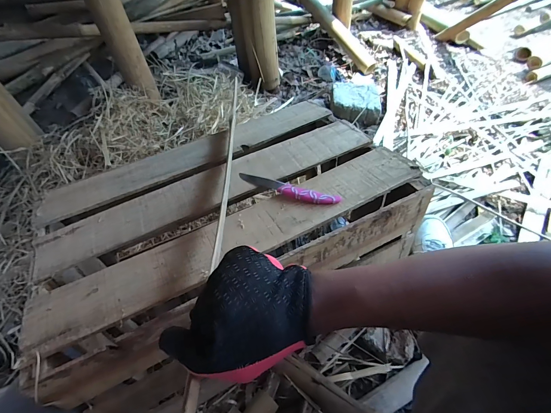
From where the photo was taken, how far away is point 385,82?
4.589 ft

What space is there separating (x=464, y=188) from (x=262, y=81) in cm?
90.8

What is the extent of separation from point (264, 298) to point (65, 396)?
12.64 inches

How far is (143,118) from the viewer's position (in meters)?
1.03

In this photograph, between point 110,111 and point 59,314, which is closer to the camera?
point 59,314

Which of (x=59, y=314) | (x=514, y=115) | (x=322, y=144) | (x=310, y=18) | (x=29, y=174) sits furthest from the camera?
(x=310, y=18)

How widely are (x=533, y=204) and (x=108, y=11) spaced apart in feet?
4.79

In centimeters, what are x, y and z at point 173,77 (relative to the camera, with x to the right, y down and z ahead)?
(-39.9, -50.5, 116.5)

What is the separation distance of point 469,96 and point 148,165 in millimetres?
1393

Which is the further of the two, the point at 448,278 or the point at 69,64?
the point at 69,64

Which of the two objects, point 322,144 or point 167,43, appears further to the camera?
point 167,43

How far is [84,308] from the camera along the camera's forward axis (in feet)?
1.22

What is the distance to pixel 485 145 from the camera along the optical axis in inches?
43.75

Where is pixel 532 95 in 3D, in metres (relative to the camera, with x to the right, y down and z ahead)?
(1.139, -0.493, 1.316)

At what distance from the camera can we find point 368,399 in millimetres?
608

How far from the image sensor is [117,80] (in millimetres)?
1302

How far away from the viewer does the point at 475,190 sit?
0.95 m

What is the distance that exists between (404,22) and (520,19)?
2.584 ft

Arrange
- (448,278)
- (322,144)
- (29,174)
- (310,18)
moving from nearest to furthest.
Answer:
(448,278) < (322,144) < (29,174) < (310,18)

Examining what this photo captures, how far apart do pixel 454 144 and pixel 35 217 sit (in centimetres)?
128.9

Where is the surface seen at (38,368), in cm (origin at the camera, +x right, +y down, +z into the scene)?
(-26.5, 18.1, 33.1)

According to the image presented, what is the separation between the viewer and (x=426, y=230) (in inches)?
31.28

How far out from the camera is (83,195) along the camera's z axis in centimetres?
52.9
